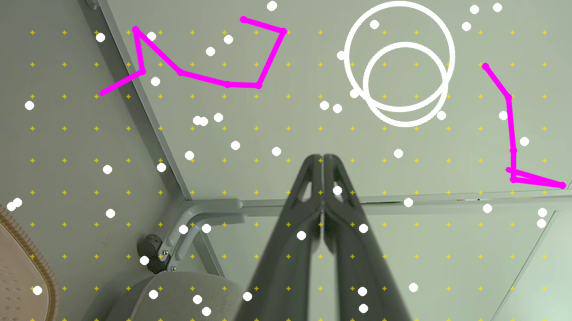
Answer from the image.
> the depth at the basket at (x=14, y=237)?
37.4 cm
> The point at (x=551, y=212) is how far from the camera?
80.1 cm
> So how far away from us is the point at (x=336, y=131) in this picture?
74.1 cm
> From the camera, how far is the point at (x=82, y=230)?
64.8 cm
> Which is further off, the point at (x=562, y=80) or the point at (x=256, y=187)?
the point at (x=256, y=187)
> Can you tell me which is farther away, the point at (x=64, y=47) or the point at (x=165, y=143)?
the point at (x=165, y=143)
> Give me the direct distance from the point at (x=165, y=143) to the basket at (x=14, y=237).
46.3 cm
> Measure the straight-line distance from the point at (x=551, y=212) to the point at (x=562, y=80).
43.6 cm
